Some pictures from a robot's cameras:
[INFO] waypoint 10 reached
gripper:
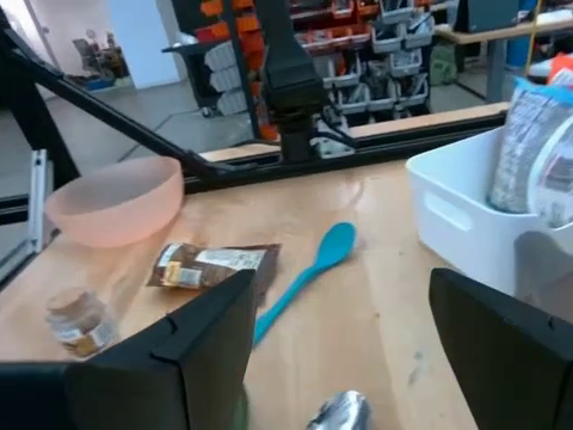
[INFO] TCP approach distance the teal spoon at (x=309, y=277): 22.7 cm.
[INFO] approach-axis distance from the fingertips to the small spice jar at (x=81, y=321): 16.4 cm.
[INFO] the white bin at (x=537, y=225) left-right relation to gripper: Right.
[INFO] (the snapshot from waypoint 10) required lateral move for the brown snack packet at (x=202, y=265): Left.
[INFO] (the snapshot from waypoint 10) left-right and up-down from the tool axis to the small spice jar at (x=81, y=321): 19.1 cm left, then 13.1 cm down.
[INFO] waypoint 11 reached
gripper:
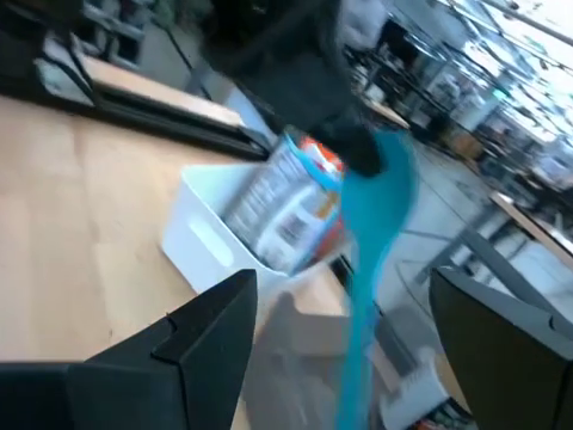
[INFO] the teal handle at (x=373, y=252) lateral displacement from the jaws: 1.8 cm right.
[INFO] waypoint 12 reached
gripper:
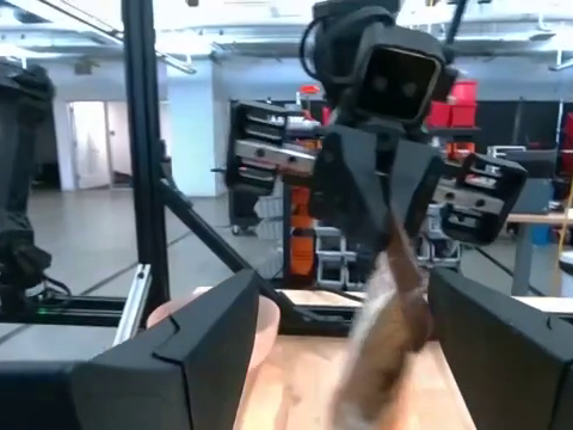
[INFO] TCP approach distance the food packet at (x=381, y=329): 1.2 cm.
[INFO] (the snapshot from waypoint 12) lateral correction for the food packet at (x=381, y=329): Right.
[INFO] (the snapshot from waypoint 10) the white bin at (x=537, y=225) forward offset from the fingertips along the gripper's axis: 14.4 cm.
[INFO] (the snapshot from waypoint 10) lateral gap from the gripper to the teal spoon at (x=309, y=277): 0.7 cm left.
